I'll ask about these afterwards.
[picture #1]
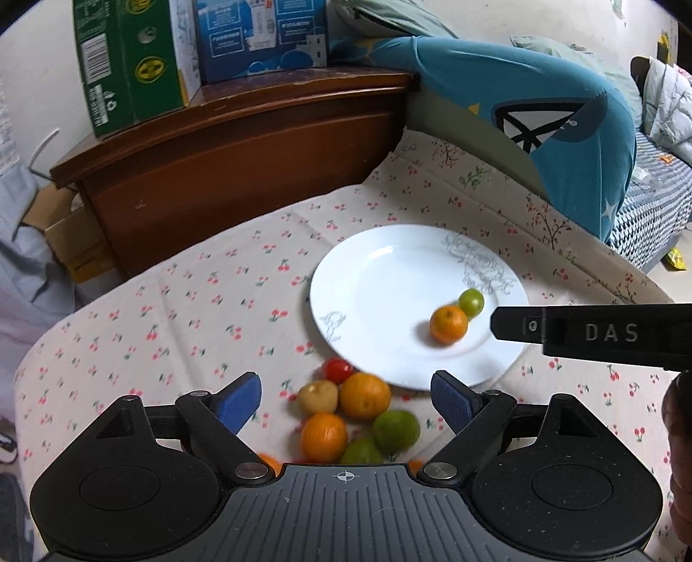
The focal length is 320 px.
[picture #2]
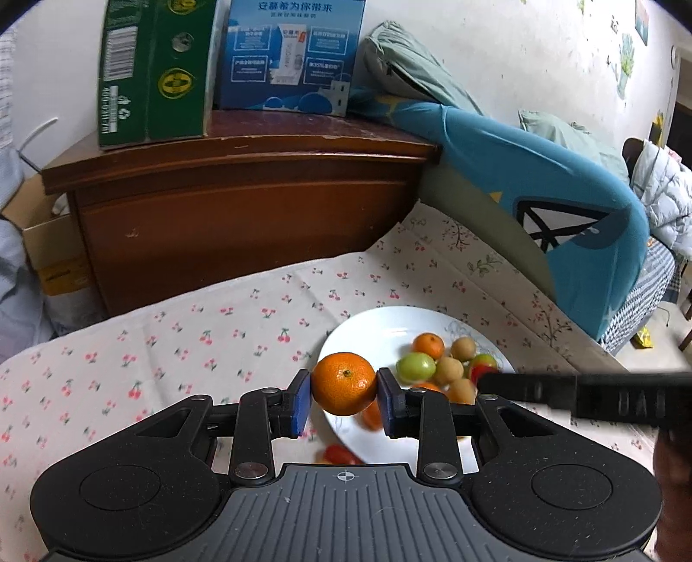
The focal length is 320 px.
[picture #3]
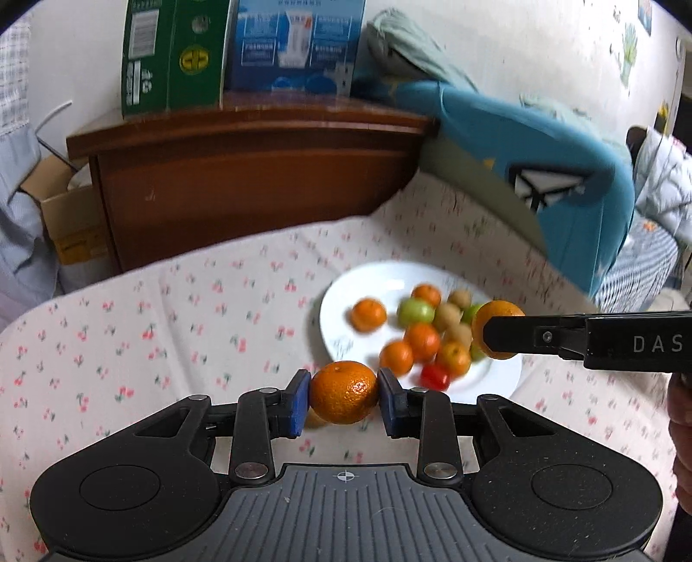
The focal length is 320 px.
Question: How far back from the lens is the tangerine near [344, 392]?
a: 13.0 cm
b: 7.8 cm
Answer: a

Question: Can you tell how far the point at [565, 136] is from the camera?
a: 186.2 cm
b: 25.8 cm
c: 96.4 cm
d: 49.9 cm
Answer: b

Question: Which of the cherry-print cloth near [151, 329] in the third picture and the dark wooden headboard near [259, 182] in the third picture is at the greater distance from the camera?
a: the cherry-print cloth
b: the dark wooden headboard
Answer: b

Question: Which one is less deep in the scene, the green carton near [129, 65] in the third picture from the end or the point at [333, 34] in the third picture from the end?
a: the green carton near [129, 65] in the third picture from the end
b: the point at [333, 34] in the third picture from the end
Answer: a

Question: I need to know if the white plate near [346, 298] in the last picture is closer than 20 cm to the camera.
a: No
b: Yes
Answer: a

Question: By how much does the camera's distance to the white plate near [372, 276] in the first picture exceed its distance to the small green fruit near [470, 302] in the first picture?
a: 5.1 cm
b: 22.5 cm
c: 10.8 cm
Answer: a

